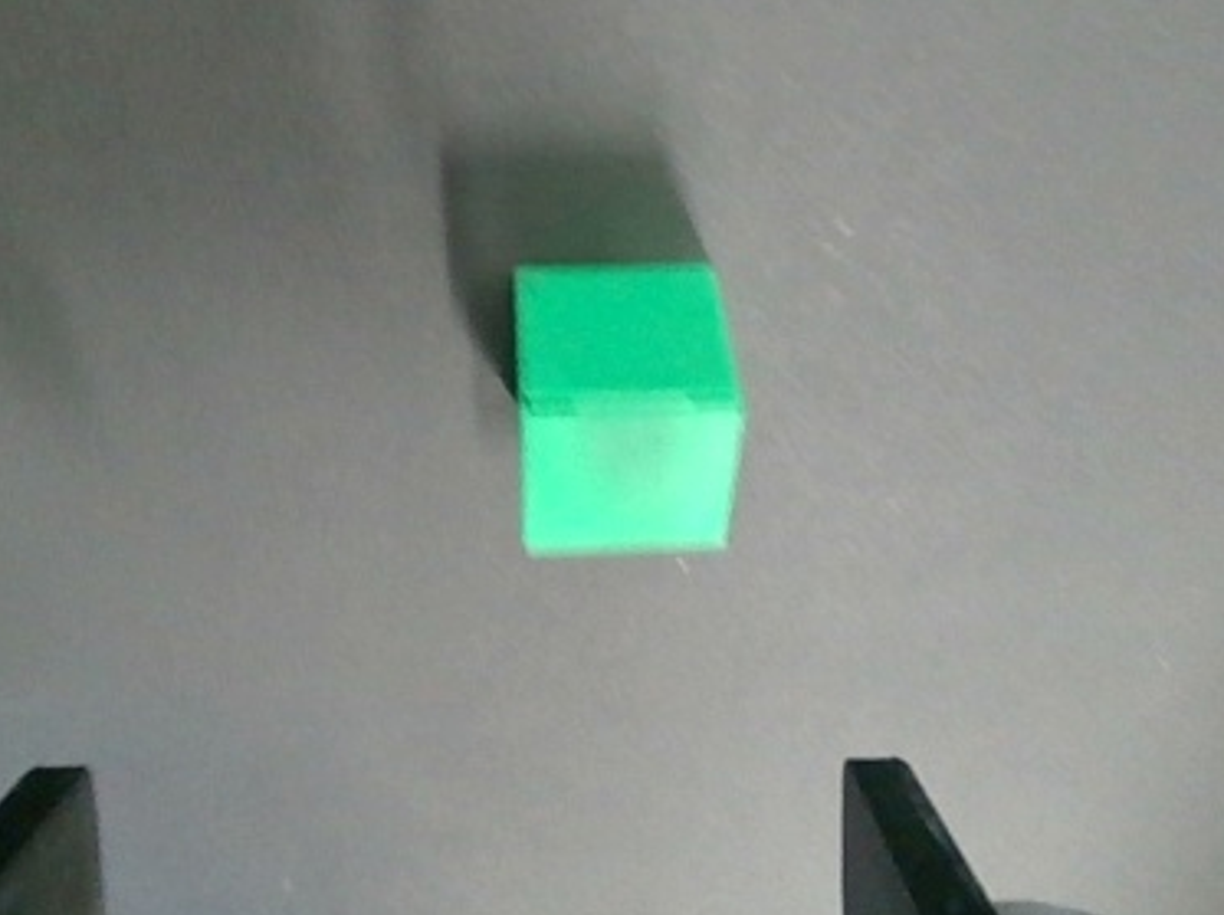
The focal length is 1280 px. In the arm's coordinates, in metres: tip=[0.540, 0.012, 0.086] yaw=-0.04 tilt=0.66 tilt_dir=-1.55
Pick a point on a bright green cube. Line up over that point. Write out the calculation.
Bright green cube: at (628, 385)
Where the gripper would land: (465, 354)
Gap right in the image ≈ 0.026 m
Gap up in the image ≈ 0.019 m, ignoring height (the point only appears below the landing spot because of the viewpoint)
Image right, in the arm's axes = (cos(yaw), sin(yaw)) = (cos(-0.04), sin(-0.04)) = (0.999, -0.040)
Image up, in the arm's axes = (-sin(yaw), cos(yaw)) = (0.040, 0.999)
Move = gap right · image right + gap up · image up = 0.026 · (0.999, -0.040) + 0.019 · (0.040, 0.999) = (0.027, 0.018) m
New position = tip + move = (0.540, 0.012) + (0.027, 0.018) = (0.567, 0.030) m
Length of the move = √(0.027² + 0.018²) = 0.032 m
Lined up already (within 0.02 m)? 0.032 ≥ 0.02, so no
